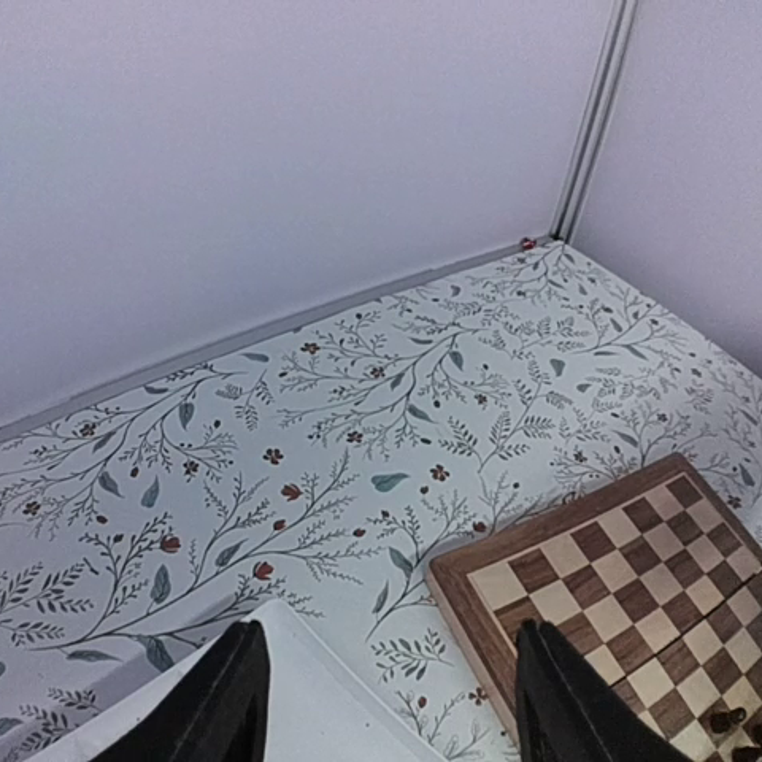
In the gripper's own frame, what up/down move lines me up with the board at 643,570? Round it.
down 21cm
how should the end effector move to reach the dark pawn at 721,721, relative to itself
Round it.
right 23cm, down 25cm, forward 8cm
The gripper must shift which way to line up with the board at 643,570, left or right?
right
